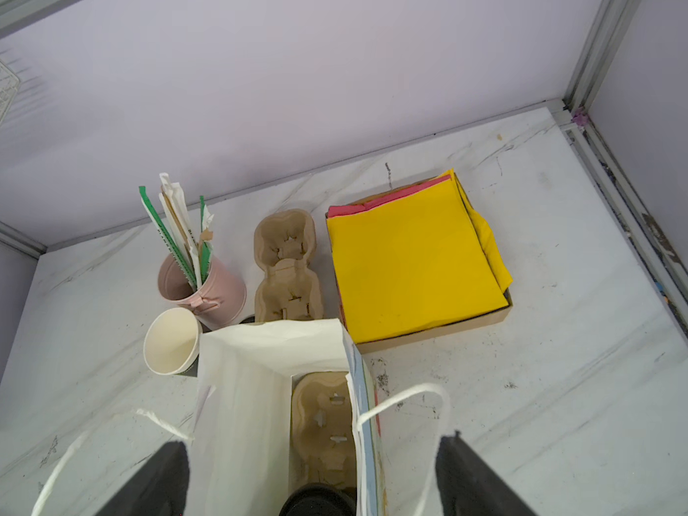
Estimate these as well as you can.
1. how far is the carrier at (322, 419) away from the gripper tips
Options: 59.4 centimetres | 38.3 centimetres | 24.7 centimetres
38.3 centimetres
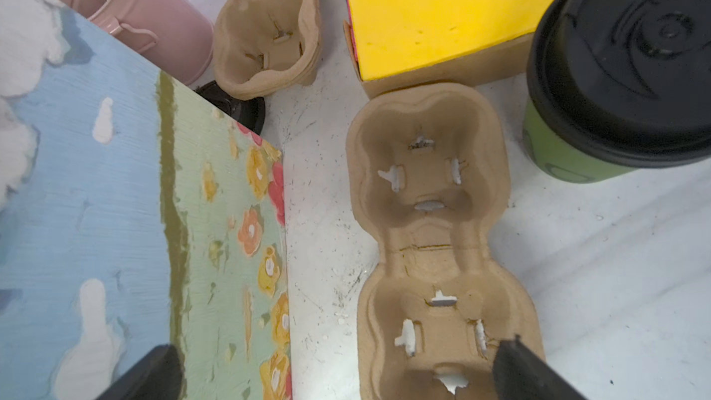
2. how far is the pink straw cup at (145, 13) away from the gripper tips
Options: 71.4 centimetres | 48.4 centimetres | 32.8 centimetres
32.8 centimetres
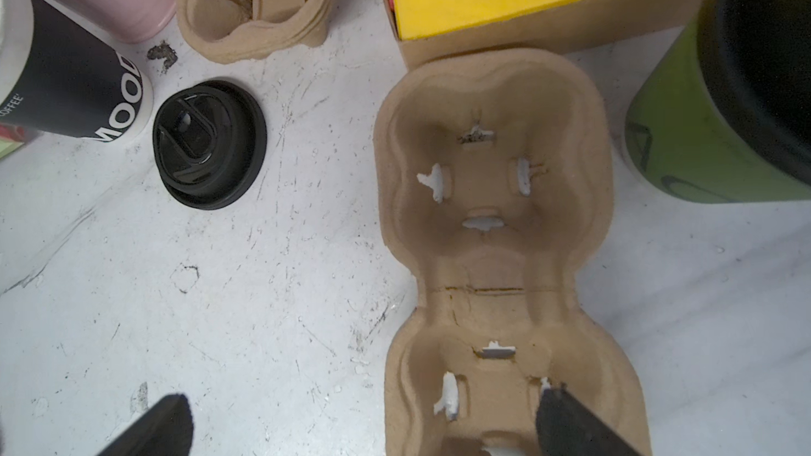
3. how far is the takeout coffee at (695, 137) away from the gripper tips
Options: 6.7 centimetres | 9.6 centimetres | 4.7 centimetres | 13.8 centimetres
13.8 centimetres
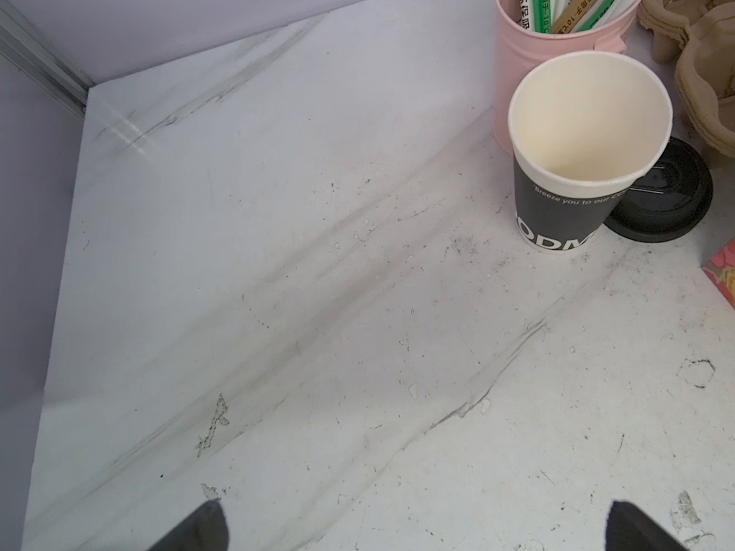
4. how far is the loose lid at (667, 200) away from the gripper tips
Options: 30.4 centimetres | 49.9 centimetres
30.4 centimetres
